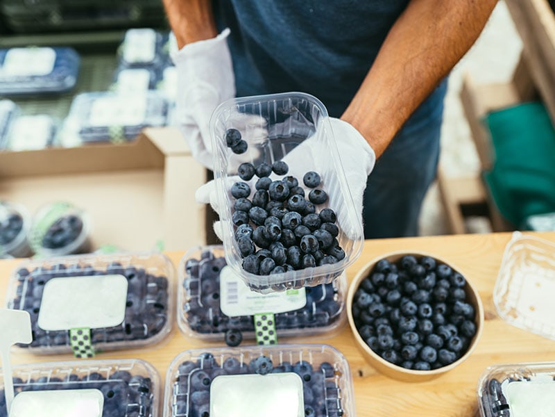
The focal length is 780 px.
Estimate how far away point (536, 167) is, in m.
1.144
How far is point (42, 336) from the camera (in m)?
0.826
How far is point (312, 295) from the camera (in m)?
0.831
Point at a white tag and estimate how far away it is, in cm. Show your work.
Location: (83, 302)
Edges: (39, 309), (126, 295)
Apparent span = √((126 - 39)² + (309 - 295)²) = 88 px
True span ≈ 9.5 cm
Depth = focal length × true span / apparent span = 780 × 9.5 / 88 = 84.2 cm
